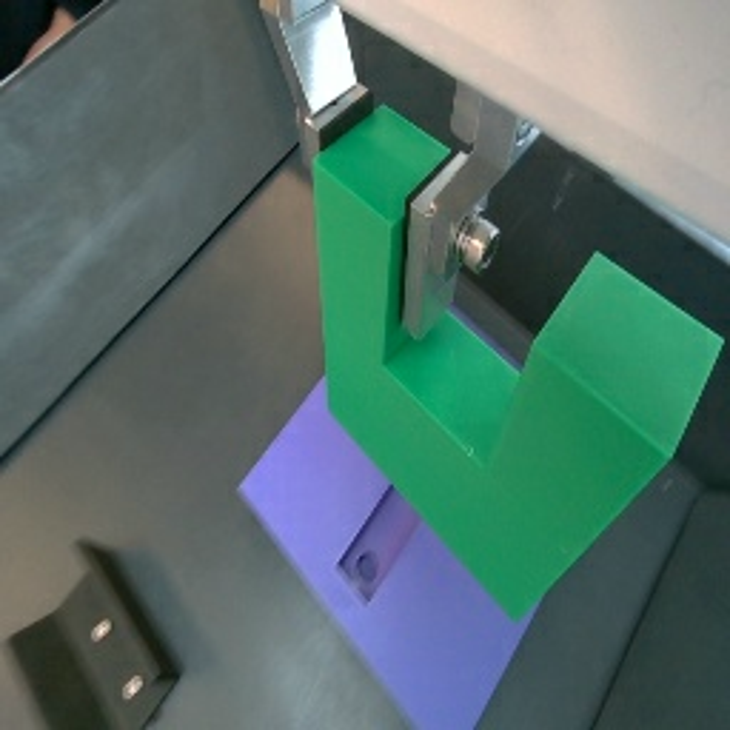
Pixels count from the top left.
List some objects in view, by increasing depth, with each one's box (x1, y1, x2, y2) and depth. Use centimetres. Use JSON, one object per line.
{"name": "purple plastic board", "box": [240, 382, 530, 730], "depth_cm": 33.6}
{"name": "black metal bracket", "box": [9, 542, 177, 730], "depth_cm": 39.2}

